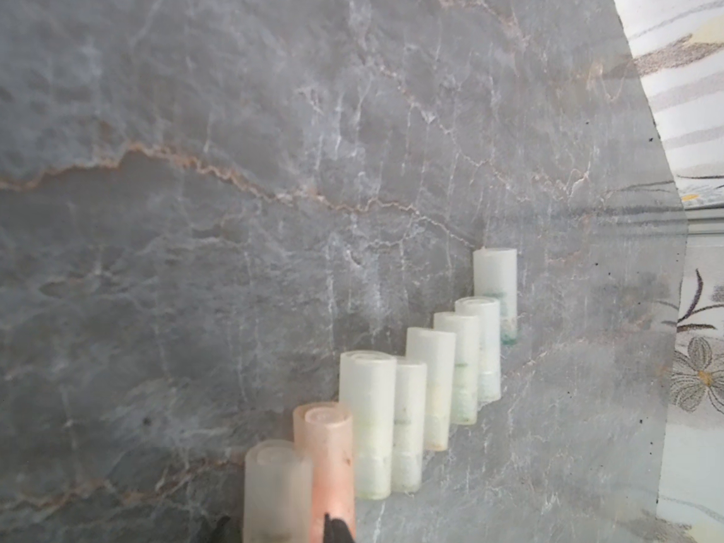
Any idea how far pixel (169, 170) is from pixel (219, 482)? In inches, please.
Straight line: 2.6 in.
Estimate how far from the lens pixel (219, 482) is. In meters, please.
I'd estimate 0.090 m.
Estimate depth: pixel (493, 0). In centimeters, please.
Approximately 18.7 cm.
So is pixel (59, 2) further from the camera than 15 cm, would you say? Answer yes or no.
No
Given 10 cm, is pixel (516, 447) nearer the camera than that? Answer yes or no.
No
